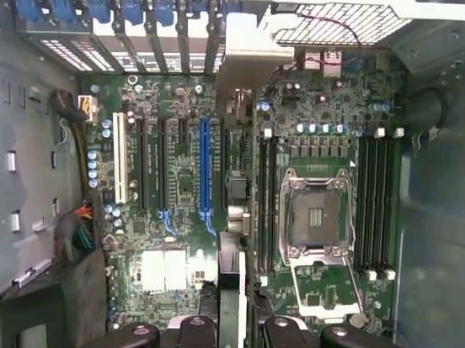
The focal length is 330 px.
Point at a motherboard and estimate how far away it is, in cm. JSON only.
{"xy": [308, 169], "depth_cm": 34.2}
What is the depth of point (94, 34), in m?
0.218
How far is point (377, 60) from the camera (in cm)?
31.3
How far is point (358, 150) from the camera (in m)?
0.343
